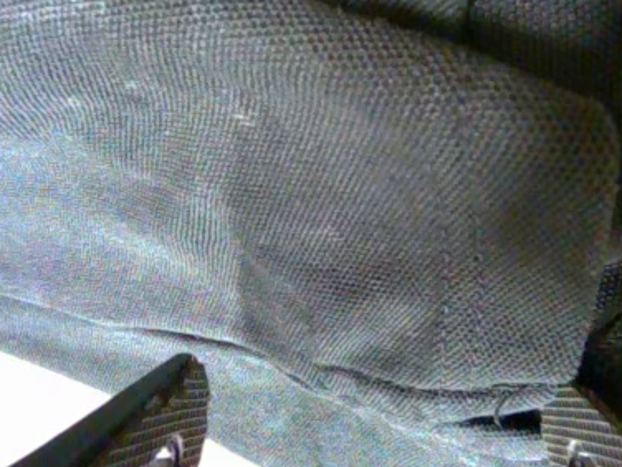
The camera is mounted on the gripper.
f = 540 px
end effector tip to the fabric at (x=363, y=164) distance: 4.4 centimetres
